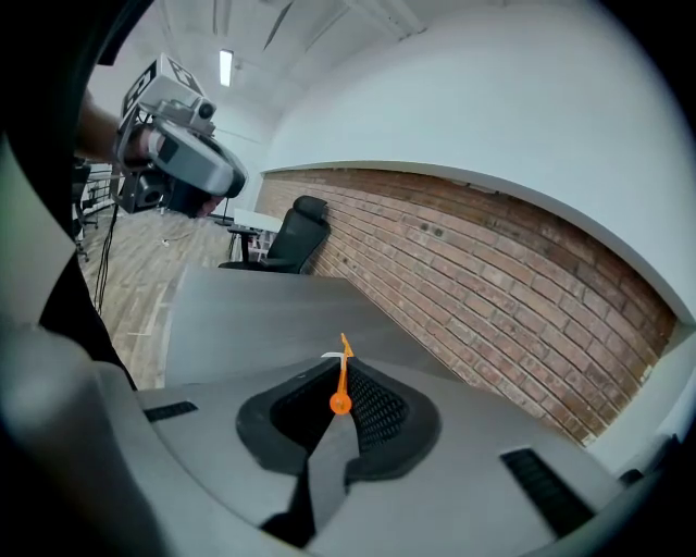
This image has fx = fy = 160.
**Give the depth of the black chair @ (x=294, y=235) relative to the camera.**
127.4 cm

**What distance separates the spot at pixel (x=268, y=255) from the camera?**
134.4 cm

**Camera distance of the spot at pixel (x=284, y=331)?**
43.7 cm

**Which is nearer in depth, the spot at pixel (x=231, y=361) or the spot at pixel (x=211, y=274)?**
the spot at pixel (x=231, y=361)

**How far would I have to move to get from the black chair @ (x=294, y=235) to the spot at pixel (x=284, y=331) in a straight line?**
101.0 cm

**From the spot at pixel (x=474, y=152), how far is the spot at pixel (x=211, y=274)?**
102.1 cm

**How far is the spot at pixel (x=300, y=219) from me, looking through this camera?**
127.8 cm

